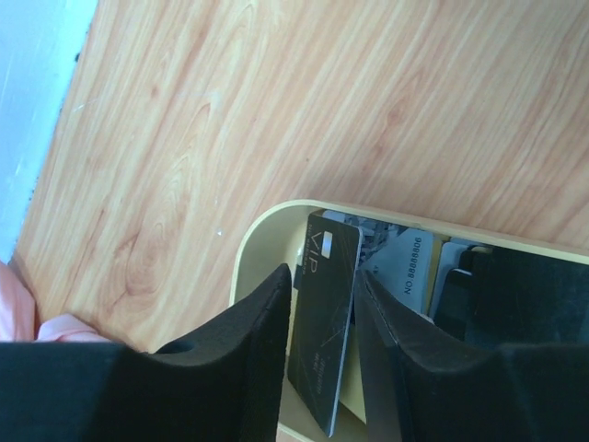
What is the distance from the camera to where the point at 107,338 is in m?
0.317

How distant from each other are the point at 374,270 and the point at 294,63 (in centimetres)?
12.2

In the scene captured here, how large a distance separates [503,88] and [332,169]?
0.285 feet

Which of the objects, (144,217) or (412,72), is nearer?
(412,72)

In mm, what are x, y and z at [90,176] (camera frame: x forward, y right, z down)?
(326, -161, -35)

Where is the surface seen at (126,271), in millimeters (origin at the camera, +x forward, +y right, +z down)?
(302, -123, 37)

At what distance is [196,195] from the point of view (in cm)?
26.2

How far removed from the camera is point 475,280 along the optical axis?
0.149 m

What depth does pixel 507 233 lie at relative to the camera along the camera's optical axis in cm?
16.0

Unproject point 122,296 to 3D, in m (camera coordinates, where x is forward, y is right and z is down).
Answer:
(0.306, -0.128, 0.056)

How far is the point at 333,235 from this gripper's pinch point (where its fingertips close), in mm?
21

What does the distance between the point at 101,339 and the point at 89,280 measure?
0.050 meters

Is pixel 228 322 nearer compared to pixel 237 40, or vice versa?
pixel 228 322

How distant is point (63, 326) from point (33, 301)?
2.96 inches

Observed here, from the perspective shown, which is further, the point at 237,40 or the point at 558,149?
the point at 237,40

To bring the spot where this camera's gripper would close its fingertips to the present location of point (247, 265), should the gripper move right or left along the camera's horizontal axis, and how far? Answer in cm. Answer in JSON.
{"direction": "left", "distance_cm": 3.4}

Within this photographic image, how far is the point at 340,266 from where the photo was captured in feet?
0.519

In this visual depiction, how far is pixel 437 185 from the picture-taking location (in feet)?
0.579

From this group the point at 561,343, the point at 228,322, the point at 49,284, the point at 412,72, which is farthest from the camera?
the point at 49,284

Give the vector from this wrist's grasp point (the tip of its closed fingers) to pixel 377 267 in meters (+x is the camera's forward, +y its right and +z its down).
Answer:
(0.023, 0.026, 0.000)

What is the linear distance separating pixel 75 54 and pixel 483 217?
1.124ft

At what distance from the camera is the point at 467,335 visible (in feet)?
0.493

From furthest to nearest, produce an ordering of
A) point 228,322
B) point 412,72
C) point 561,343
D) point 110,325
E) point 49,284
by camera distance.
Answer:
point 49,284 > point 110,325 > point 412,72 > point 561,343 > point 228,322

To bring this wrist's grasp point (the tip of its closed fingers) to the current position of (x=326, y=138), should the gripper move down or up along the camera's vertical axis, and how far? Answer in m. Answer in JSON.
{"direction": "up", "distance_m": 0.063}

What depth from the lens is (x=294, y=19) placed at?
0.717ft

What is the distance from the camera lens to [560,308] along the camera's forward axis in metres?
0.132

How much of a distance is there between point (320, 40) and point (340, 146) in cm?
5.8
